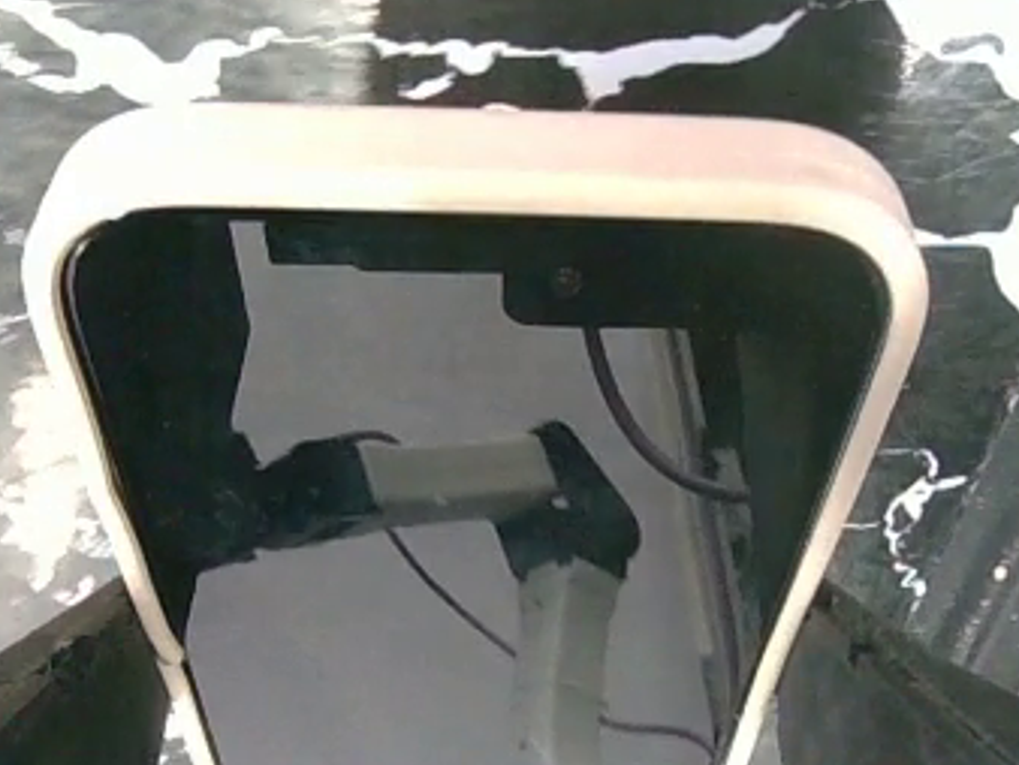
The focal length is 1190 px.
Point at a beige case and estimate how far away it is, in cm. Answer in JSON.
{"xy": [215, 158], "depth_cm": 8.8}
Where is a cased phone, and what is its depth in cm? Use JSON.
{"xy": [480, 414], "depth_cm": 11.0}
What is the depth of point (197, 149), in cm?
8.9
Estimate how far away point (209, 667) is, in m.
0.14
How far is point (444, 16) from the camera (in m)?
0.15
